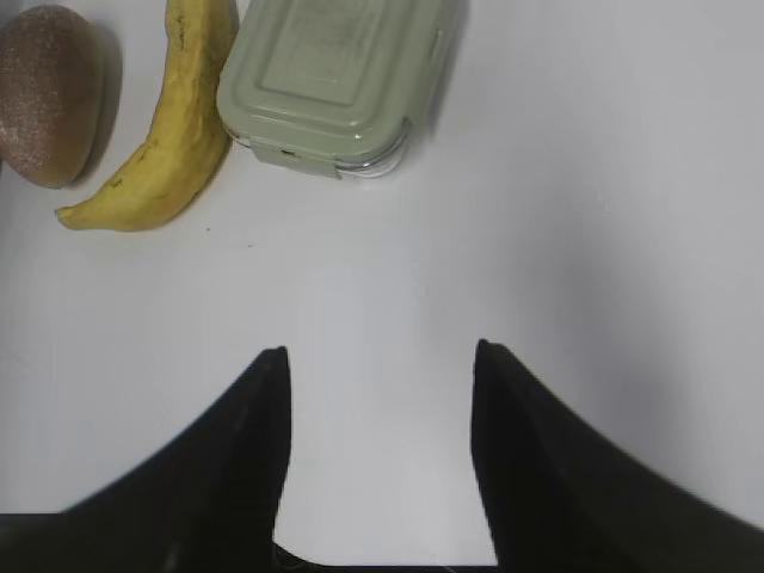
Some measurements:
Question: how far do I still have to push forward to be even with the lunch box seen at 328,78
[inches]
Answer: 8

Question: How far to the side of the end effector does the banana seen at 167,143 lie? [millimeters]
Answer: left by 112

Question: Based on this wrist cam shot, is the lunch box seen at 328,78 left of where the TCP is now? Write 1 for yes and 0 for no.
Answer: 1

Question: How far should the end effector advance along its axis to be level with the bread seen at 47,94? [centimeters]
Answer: 24

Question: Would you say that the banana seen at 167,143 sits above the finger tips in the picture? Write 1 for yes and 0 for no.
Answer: 1

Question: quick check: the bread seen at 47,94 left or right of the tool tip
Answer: left

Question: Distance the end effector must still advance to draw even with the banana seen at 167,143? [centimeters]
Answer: 22

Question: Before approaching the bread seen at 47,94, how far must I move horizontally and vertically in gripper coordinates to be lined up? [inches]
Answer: left by 7, up by 1

